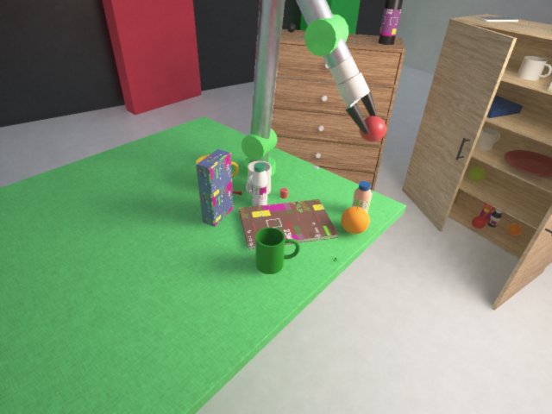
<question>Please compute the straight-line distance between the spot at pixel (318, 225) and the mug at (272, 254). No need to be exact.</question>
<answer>21 cm</answer>
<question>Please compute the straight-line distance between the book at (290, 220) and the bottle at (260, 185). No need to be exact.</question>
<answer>12 cm</answer>
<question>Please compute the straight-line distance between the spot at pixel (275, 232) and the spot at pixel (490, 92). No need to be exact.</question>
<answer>123 cm</answer>
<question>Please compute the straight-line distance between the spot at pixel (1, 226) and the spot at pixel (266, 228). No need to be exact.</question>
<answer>70 cm</answer>
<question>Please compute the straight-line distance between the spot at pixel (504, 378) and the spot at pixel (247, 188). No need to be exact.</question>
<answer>113 cm</answer>
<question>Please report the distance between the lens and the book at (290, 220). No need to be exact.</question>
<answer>99 cm</answer>
